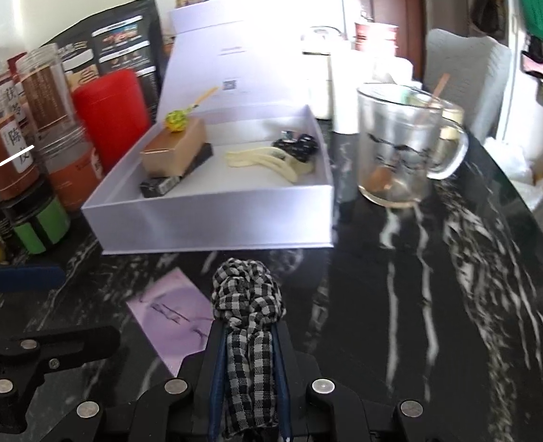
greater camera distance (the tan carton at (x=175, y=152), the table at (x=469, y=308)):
the tan carton
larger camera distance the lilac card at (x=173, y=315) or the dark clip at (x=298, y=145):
the dark clip
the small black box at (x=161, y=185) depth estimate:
32.1 centimeters
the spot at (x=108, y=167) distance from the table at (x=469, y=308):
45.0 centimeters
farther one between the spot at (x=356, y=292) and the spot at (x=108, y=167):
the spot at (x=108, y=167)
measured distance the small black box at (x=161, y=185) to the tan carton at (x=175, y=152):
4.6 centimeters
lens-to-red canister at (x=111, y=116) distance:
32.9 centimeters
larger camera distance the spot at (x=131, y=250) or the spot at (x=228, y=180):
the spot at (x=228, y=180)
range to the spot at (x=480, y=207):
27.2 centimeters
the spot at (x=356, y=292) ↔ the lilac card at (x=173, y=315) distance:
13.2 centimeters
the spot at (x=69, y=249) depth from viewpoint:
27.6 centimeters
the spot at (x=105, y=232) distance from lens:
24.5 centimeters
